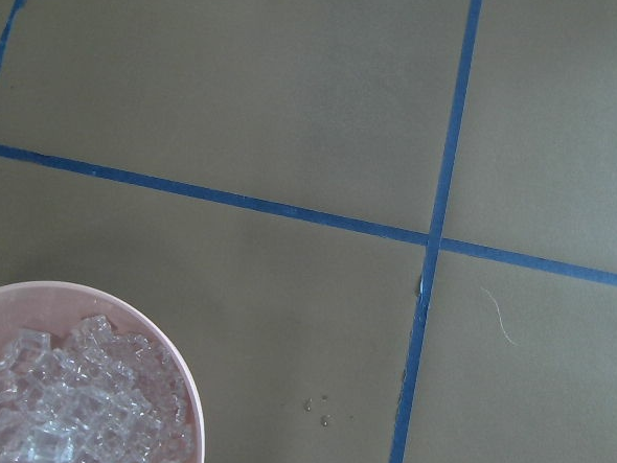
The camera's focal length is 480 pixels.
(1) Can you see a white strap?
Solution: No.
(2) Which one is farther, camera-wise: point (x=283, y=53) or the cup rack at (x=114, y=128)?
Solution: No cup rack in view, so I can't say.
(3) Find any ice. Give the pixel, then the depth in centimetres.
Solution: (x=72, y=416), 32.2 cm
